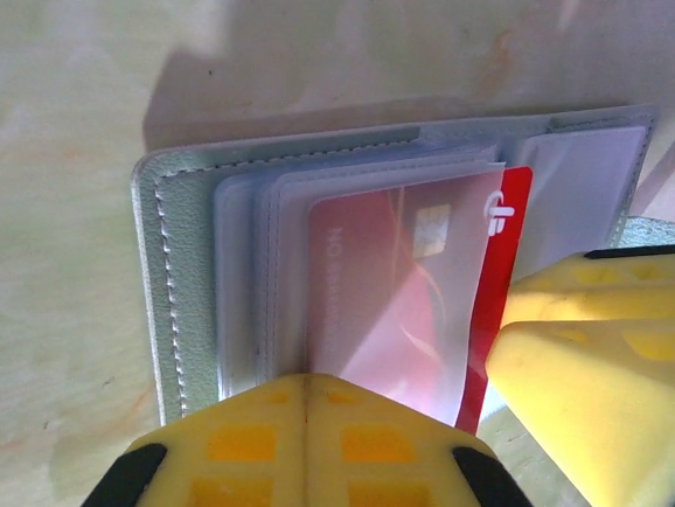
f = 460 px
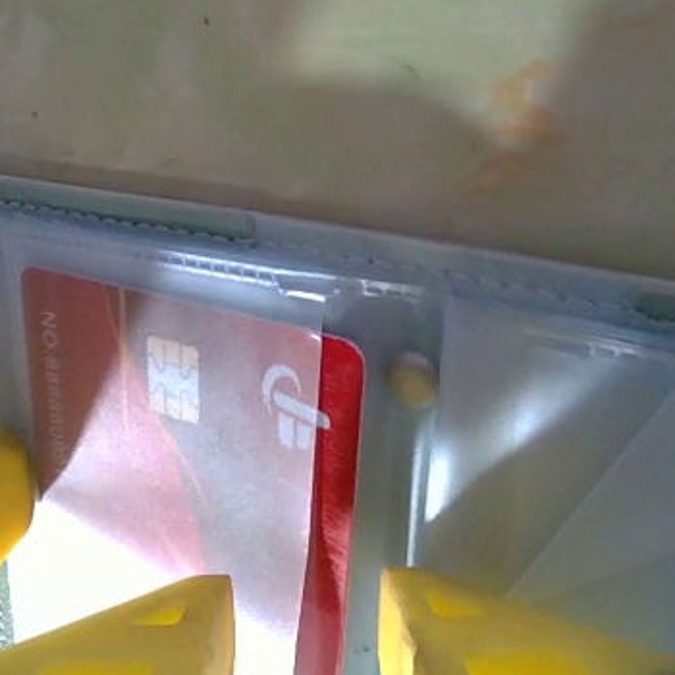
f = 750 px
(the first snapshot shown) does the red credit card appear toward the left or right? right
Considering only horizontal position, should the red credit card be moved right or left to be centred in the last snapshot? right
